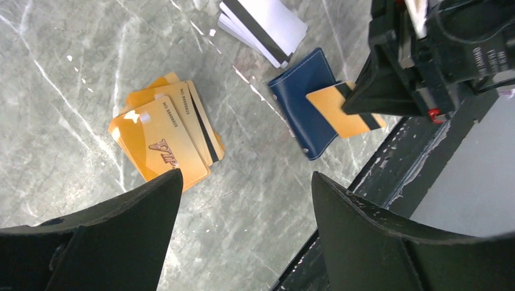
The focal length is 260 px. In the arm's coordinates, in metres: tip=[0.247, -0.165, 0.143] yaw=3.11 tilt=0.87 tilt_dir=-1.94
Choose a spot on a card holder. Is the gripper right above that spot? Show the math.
Card holder: pixel (308, 77)
Going straight down, the gripper lands at: (206, 154)
Offset right in the image ≈ 0.110 m
Offset up in the image ≈ 0.083 m
Image right, in the arm's axes = (cos(yaw), sin(yaw)) = (cos(3.11), sin(3.11)) = (-1.000, 0.032)
Image up, in the arm's axes = (-sin(yaw), cos(yaw)) = (-0.032, -1.000)
Move = offset right × image right + offset up × image up = 0.110 × (-1.000, 0.032) + 0.083 × (-0.032, -1.000) = (-0.113, -0.079) m
New position = tip + move = (0.247, -0.165) + (-0.113, -0.079) = (0.134, -0.244) m
Length of the move = √((-0.113)² + (-0.079)²) = 0.138 m
Lined up (within 0.02 m)? 0.138 ≥ 0.02, so no
